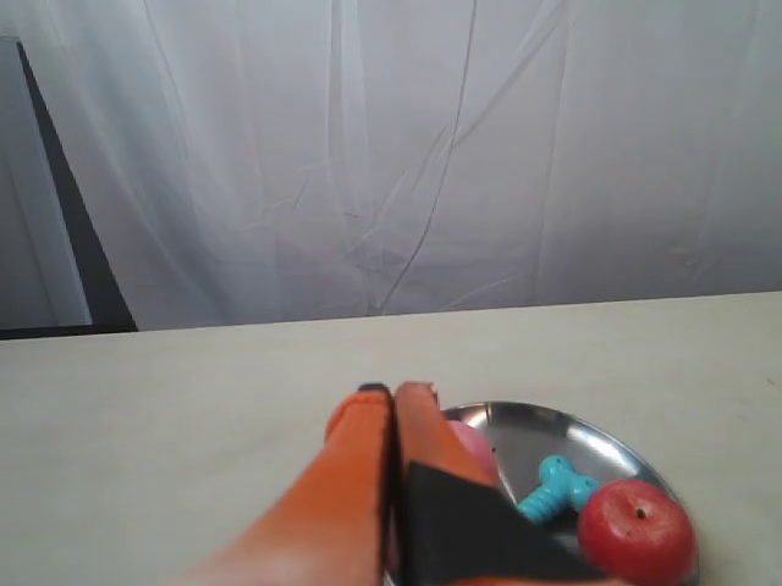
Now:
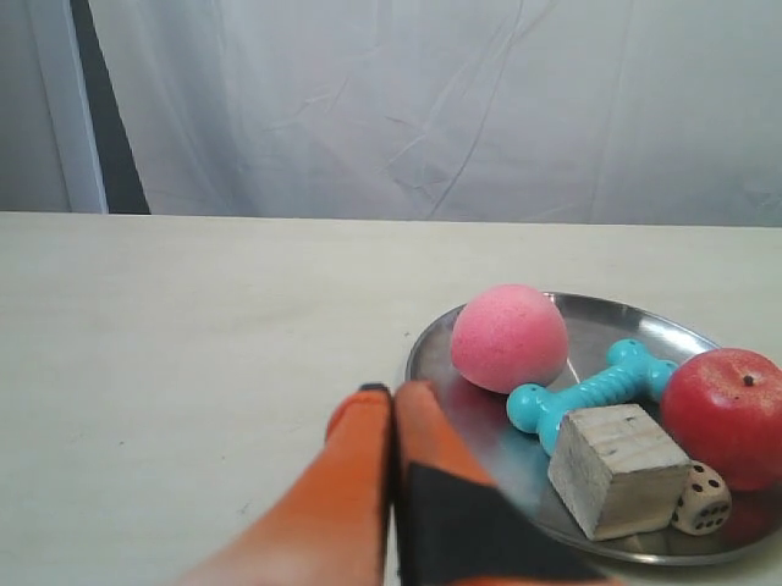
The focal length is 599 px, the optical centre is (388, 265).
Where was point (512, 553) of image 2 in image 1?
on the gripper
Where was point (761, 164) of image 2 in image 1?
[682, 230]
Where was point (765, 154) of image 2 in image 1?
[685, 222]
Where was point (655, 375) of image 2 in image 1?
[577, 491]
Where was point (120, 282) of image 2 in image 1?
[112, 418]
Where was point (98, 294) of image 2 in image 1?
[94, 435]
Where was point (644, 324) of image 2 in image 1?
[572, 430]
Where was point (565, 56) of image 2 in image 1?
[500, 154]
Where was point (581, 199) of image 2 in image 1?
[525, 270]
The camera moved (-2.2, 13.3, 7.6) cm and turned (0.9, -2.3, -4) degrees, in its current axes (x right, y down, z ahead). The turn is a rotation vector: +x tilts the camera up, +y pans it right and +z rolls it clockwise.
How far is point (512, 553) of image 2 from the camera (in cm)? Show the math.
In image 1: it moves with the camera, so can't triangulate
Depth by eye ≈ 6.5 cm
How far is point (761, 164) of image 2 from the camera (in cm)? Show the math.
In image 1: (682, 230)
Lens distortion: small
With the camera's turn undone = (682, 230) rotated by (-0.9, 2.3, 4) degrees = (714, 261)
Shift in y = 261 - 164 = 97 px
Pixels from centre = 261 - 265 = -4 px
Depth = (focal length · move down - pixels from centre · move ahead) / shift = (599 · 13.3 - (-4) · 7.6) / 97 = (7966.7 - (-30.4)) / 97 = 7997.1 / 97 = 82.4 cm
